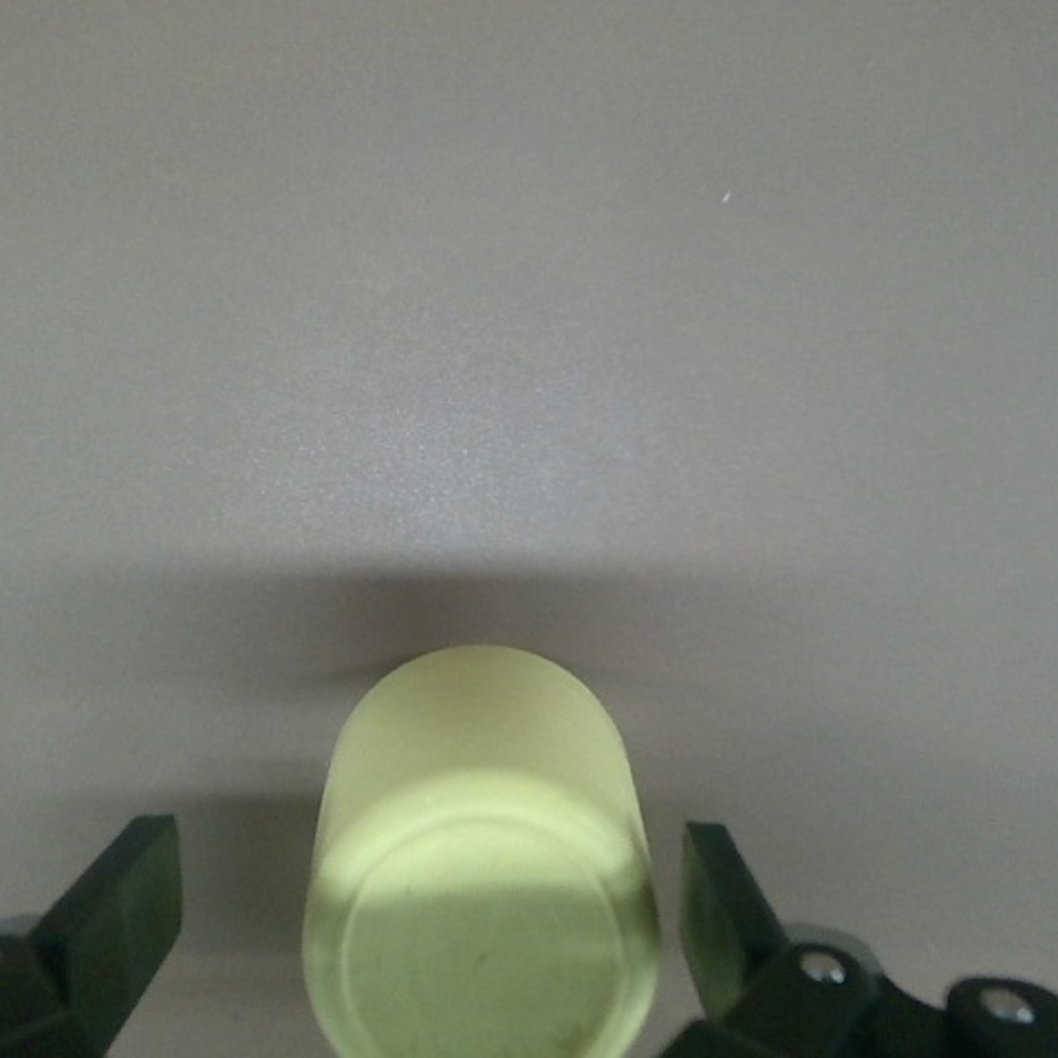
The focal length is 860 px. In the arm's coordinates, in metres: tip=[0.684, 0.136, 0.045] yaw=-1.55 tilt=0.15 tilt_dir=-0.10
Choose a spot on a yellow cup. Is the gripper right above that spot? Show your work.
Yellow cup: pixel (481, 915)
Going straight down, the gripper lands at: (438, 842)
Offset right in the picture ≈ 0.008 m
Offset up in the picture ≈ -0.001 m
Picture right, in the arm's axes = (cos(yaw), sin(yaw)) = (cos(-1.55), sin(-1.55)) = (0.021, -1.000)
Picture up, in the arm's axes = (-sin(yaw), cos(yaw)) = (1.000, 0.021)
Move = offset right × picture right + offset up × picture up = 0.008 × (0.021, -1.000) + (-0.001) × (1.000, 0.021) = (-0.001, -0.008) m
Goal = tip + move = (0.684, 0.136) + (-0.001, -0.008) = (0.683, 0.128) m
Distance to move = √((-0.001)² + (-0.008)²) = 0.008 m
Lined up (within 0.02 m)? 0.008 < 0.02, so yes
